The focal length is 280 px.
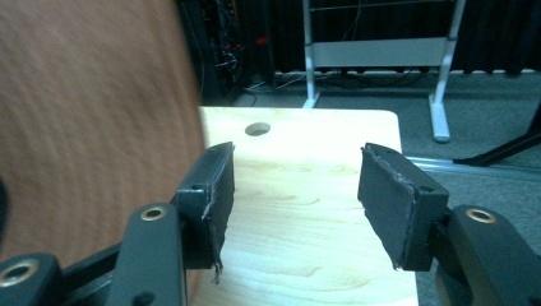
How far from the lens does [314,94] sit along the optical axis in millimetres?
1866

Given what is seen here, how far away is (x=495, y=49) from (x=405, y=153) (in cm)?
115.1

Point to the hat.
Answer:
(89,128)

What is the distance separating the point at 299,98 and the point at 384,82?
63.6cm

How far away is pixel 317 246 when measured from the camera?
313 mm

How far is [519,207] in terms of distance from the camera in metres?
1.01

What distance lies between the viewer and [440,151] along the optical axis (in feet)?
4.34

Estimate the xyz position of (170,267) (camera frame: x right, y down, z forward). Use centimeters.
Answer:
(-1.8, 2.1, 5.1)

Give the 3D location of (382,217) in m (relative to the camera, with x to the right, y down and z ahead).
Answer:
(0.035, 0.020, 0.087)

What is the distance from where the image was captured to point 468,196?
3.521 ft

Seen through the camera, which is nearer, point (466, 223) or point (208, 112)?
point (466, 223)

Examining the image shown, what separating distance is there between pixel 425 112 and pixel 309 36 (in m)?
0.81

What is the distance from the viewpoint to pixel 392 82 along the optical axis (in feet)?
6.50

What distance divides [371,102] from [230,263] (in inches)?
66.87

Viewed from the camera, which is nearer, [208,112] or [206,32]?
[208,112]

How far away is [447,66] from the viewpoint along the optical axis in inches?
58.31

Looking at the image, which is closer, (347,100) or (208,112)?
(208,112)

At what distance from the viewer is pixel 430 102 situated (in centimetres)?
163.8
